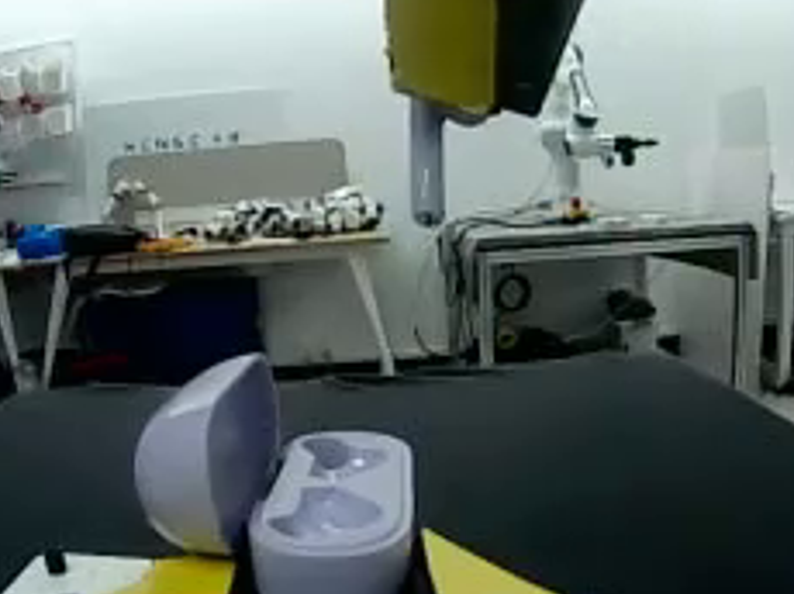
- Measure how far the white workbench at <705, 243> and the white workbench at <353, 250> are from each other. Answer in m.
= 1.290
